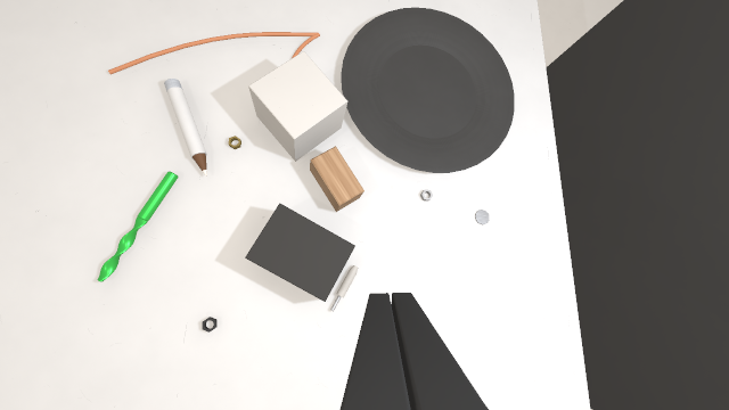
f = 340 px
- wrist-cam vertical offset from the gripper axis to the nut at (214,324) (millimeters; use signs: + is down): 159
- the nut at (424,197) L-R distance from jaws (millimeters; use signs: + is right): 72
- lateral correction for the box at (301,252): left
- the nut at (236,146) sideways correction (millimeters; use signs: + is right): -150
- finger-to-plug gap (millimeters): 275
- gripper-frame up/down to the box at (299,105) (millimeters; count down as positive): -56
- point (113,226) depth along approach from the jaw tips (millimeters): 244
